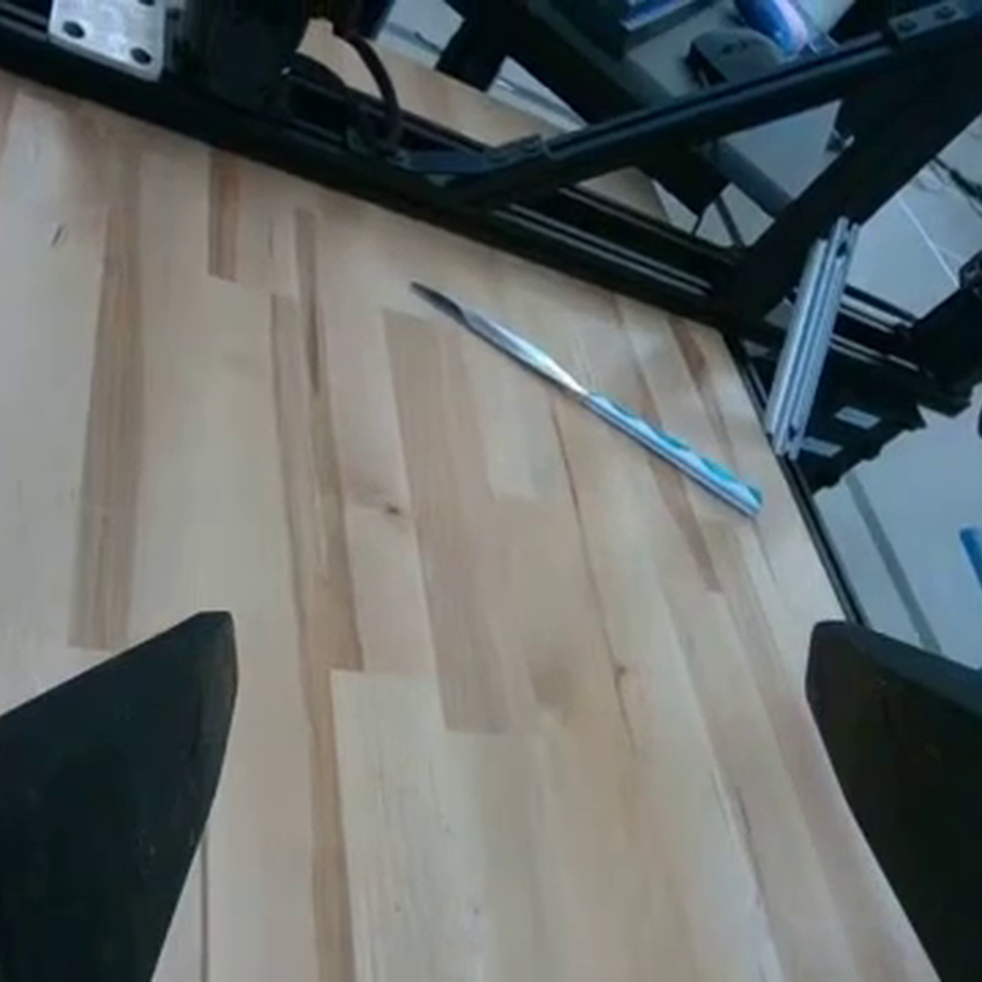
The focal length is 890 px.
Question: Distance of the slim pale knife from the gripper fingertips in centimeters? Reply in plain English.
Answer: 40.4cm away.

